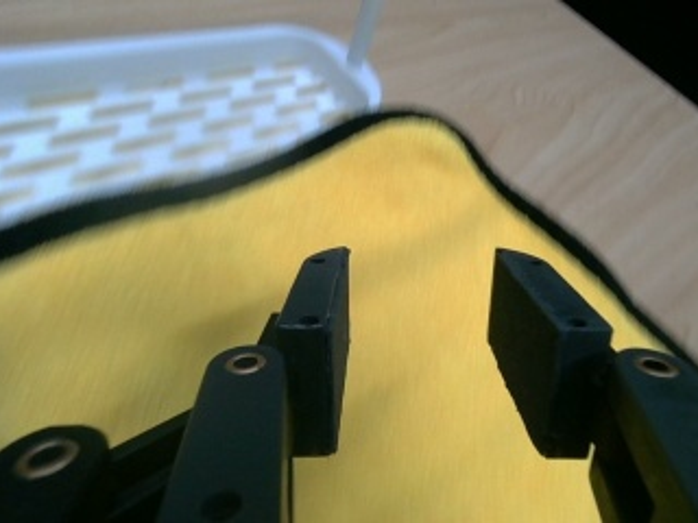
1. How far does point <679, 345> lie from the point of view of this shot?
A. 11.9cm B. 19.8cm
B. 19.8cm
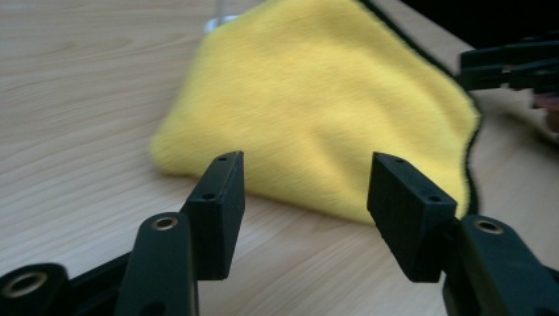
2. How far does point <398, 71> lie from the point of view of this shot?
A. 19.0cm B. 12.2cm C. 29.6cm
A. 19.0cm
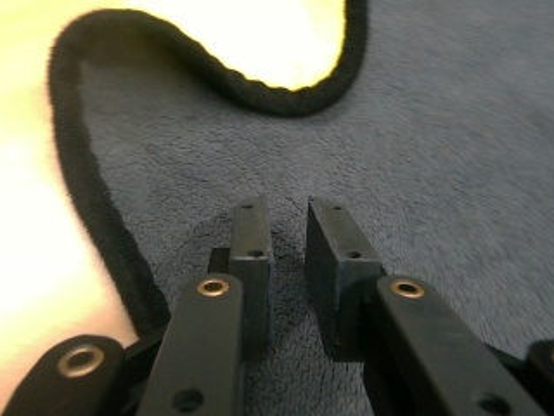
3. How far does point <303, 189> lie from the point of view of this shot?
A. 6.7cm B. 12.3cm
B. 12.3cm
